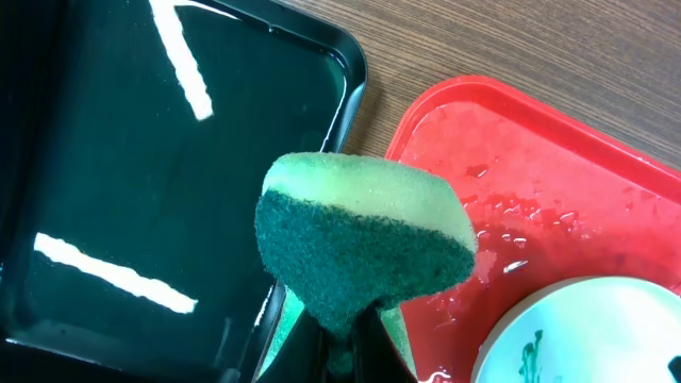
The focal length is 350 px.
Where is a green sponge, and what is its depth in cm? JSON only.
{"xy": [365, 229], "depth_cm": 7.3}
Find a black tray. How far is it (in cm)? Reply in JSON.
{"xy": [135, 161], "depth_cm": 21.9}
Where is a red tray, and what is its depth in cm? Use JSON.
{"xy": [570, 200], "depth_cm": 24.6}
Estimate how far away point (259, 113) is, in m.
0.22
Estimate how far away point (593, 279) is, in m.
0.25
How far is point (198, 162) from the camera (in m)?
0.22
